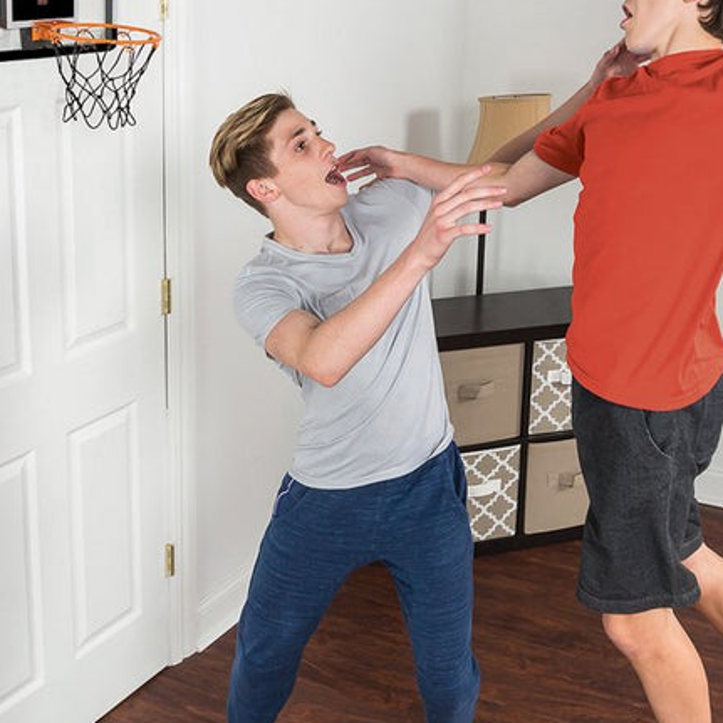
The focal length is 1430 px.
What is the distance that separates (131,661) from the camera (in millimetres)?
3689

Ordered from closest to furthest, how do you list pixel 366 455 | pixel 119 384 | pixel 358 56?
pixel 366 455 < pixel 119 384 < pixel 358 56

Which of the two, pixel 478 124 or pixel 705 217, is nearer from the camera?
pixel 705 217

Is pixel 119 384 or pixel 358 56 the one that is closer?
pixel 119 384

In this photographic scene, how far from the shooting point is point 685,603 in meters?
2.57

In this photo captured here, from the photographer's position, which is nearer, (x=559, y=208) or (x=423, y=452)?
(x=423, y=452)

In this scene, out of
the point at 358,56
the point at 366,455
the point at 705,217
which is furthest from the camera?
the point at 358,56

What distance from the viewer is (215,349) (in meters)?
3.80

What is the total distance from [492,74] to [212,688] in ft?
7.89

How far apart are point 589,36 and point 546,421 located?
1.35 meters

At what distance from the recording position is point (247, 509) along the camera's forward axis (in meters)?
4.11

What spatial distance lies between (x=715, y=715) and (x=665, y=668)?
1.06 meters

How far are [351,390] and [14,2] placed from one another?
3.33 feet

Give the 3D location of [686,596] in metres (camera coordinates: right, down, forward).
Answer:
(0.60, 0.43, 2.59)

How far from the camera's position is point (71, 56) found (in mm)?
3086

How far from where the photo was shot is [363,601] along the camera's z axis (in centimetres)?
420

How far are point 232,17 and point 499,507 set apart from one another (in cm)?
176

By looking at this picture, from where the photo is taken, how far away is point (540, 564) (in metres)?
4.48

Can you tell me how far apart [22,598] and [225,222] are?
110 centimetres

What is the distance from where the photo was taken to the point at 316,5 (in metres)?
3.99

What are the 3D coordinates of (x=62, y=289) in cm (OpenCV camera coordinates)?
(-66, -16, 321)

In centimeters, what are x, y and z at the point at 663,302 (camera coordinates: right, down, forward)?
(52, -10, 242)

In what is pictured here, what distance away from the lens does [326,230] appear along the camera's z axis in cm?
276
